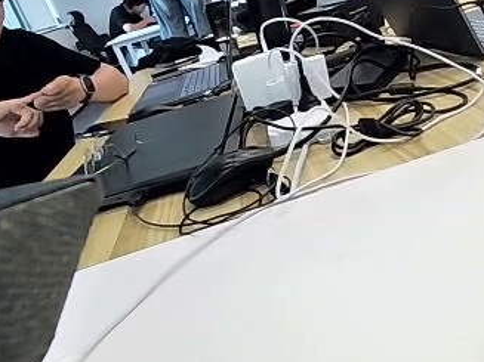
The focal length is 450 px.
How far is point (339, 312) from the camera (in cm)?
29.3
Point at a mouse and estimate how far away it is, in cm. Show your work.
Position in the image: (237, 170)
Edges: (187, 192), (273, 153)
Size in the image = sqrt((273 - 187)**2 + (192 - 153)**2) = 94 px
Real size ~ 10.6 cm
Distance from the camera = focal length * real size / size in the image = 450 * 10.6 / 94 = 50.7 cm
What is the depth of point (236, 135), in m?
0.634
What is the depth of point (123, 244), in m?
0.478
